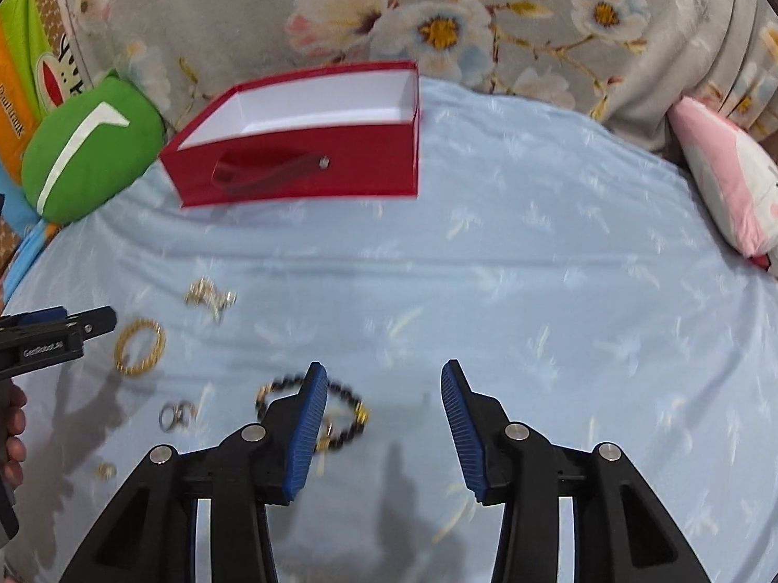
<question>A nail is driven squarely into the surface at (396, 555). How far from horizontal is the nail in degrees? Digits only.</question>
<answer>90</answer>
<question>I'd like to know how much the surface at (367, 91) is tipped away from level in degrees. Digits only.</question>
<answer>84</answer>
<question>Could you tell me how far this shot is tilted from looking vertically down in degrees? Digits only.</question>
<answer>42</answer>
